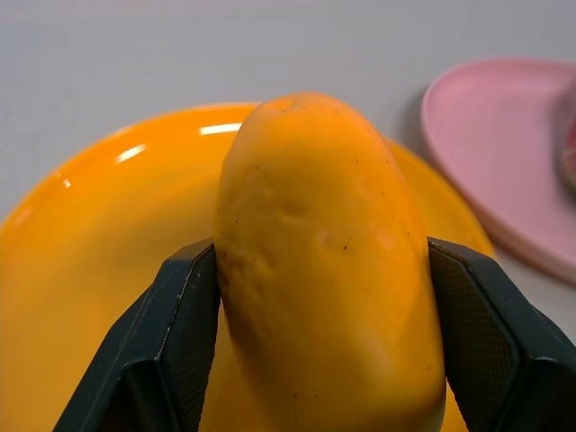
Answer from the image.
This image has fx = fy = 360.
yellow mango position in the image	(323, 262)
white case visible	false
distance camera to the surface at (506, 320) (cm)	6.2
